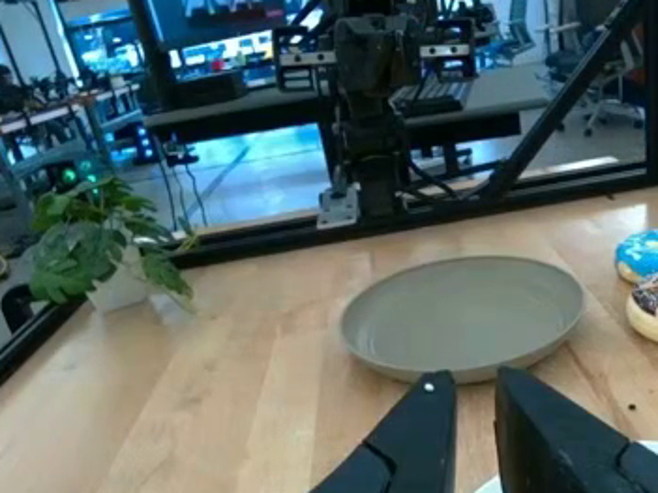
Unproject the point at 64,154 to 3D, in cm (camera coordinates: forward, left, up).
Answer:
(487.7, 195.3, 67.9)

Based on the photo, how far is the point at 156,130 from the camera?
1.32 metres

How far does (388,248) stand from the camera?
2.347 ft

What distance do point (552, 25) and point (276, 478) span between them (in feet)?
14.20

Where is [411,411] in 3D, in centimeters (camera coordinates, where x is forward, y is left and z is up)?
(8.3, -1.2, -2.3)

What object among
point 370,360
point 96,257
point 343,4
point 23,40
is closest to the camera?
point 370,360

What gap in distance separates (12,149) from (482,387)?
16.003 ft

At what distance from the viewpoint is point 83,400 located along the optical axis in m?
0.53

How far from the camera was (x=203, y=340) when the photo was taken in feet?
1.93

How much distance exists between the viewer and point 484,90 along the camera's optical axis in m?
1.22

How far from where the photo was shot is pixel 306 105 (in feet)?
4.17

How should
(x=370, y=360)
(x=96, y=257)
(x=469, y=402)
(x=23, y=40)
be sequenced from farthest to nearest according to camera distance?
(x=23, y=40) → (x=96, y=257) → (x=370, y=360) → (x=469, y=402)

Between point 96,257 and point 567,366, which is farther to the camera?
point 96,257

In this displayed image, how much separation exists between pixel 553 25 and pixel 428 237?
392.2cm

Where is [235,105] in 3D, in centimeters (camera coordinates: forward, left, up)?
(129.5, 18.6, 28.6)

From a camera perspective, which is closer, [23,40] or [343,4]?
[343,4]

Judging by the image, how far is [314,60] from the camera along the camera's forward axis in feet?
1.78

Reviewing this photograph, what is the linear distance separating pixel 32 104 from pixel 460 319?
5010 mm

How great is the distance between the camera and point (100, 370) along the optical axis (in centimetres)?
57.8

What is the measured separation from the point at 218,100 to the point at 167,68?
0.371 ft

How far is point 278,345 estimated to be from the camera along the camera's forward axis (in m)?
0.54

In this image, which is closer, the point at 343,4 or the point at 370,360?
the point at 370,360

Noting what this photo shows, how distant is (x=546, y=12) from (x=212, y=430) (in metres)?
4.34
